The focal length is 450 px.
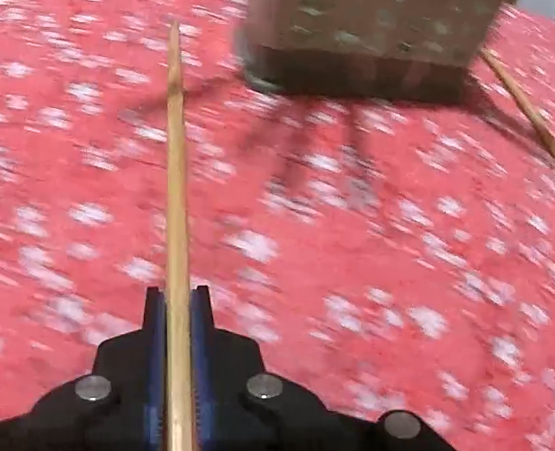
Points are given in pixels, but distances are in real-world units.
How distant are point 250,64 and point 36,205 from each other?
0.12m

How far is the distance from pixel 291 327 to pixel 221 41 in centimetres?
15.3

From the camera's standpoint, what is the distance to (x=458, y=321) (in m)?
0.15

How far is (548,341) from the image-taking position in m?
0.16

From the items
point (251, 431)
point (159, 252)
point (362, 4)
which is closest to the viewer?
point (251, 431)

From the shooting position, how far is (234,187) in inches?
6.43

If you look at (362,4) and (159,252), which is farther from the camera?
(362,4)

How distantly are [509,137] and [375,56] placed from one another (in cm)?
10.1

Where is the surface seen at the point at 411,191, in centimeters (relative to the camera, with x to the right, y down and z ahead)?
(5.8, -1.4, 18.5)

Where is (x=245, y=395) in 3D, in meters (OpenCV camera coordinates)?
(-0.005, 0.032, 0.079)

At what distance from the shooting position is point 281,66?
19.3 centimetres

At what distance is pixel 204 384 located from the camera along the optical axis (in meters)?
0.08

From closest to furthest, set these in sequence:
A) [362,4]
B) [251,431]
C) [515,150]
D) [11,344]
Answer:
[251,431], [11,344], [362,4], [515,150]

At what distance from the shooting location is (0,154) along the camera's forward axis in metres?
0.15

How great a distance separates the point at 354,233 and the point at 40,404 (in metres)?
0.12

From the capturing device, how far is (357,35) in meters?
0.19

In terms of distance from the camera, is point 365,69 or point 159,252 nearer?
point 159,252

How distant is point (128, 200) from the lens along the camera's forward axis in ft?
0.49

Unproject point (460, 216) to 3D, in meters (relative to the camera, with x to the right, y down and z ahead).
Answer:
(0.081, -0.003, 0.184)

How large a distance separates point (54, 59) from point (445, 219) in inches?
7.62

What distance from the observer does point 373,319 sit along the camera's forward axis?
0.479ft

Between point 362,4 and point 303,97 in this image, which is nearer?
point 362,4

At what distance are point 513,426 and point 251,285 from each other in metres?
0.11
